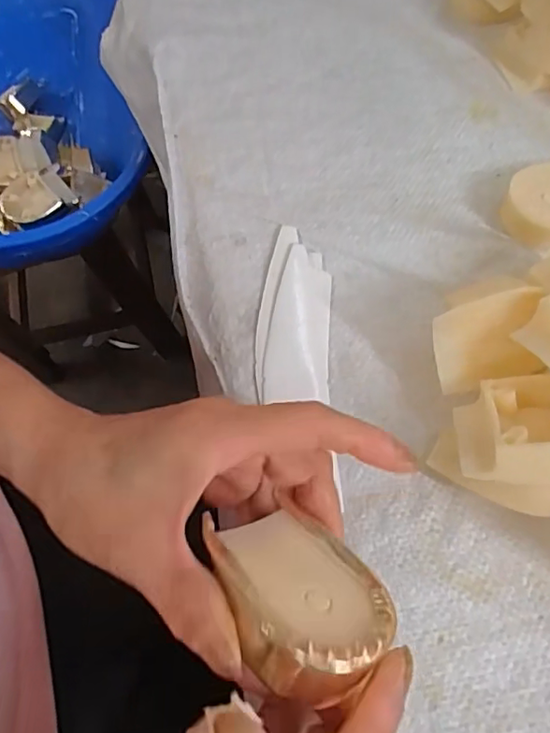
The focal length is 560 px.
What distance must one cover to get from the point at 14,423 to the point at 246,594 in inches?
4.52

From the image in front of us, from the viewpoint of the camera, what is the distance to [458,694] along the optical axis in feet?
0.84

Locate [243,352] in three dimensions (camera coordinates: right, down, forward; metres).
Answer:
(-0.017, -0.010, 0.304)

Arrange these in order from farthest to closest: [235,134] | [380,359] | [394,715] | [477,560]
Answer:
[235,134]
[380,359]
[477,560]
[394,715]

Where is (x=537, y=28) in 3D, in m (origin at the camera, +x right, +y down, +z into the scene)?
(0.178, -0.230, 0.351)

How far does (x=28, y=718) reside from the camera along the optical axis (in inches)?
10.99

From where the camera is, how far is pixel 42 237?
0.43 m

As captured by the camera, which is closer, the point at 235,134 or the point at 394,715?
the point at 394,715

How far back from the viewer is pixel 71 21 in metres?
0.71

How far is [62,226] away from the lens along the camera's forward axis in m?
0.43

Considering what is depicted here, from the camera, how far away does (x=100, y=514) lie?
0.668ft

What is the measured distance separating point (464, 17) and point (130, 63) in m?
0.25

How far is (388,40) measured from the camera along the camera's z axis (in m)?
0.39

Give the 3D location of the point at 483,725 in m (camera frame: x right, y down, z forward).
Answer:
(0.088, 0.148, 0.252)

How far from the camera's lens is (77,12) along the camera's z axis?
2.338 feet

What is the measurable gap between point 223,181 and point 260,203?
3.0cm

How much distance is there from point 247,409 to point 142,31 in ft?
1.02

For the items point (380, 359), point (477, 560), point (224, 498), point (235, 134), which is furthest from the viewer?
point (235, 134)

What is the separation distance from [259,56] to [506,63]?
178 mm

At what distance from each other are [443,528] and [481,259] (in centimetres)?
15.2

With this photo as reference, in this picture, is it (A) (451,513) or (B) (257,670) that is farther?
(A) (451,513)

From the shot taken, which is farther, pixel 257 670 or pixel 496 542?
pixel 496 542

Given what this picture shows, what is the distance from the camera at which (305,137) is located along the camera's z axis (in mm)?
352
